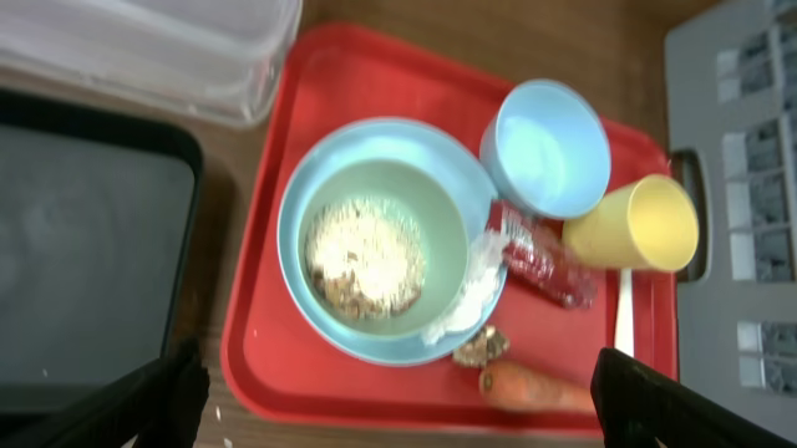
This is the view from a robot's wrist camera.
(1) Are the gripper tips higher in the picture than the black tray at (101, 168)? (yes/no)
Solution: no
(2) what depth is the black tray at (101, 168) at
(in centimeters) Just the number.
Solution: 26.2
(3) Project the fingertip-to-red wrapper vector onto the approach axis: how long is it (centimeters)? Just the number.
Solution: 21.2
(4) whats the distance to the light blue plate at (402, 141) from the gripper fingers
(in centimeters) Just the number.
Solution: 26.0
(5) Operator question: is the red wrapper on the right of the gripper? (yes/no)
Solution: yes
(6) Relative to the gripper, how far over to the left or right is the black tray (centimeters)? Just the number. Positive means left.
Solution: 19.4
